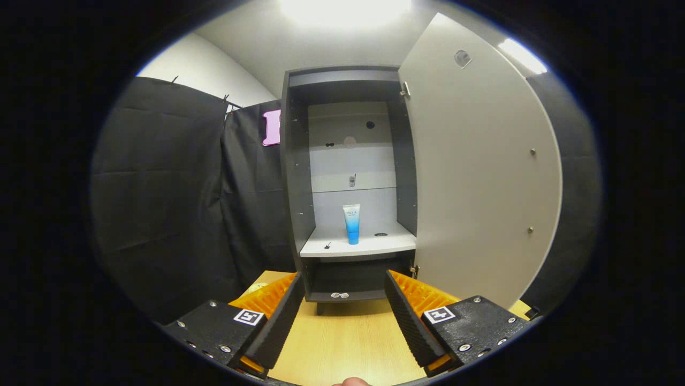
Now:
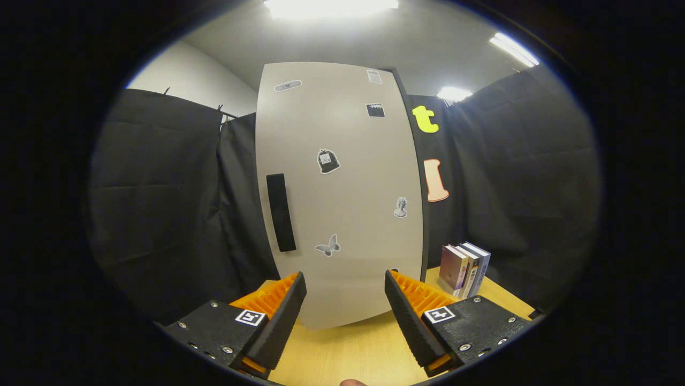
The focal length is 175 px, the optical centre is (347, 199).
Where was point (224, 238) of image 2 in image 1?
[224, 227]
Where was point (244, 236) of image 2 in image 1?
[245, 225]
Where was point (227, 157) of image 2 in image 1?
[231, 146]
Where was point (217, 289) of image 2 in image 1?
[214, 279]
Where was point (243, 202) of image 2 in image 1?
[246, 191]
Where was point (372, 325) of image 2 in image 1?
[374, 317]
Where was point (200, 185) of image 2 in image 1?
[203, 173]
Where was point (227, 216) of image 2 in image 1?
[228, 205]
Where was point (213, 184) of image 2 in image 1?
[215, 172]
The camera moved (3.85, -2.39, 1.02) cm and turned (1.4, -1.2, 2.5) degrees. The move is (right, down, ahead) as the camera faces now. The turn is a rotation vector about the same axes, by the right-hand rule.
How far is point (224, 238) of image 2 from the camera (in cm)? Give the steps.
In image 1: (224, 227)
Lens distortion: too large to triangulate
Depth by eye ~ 85.4 cm
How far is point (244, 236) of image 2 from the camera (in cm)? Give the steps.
In image 1: (245, 225)
Lens distortion: too large to triangulate
Depth by eye ~ 90.6 cm
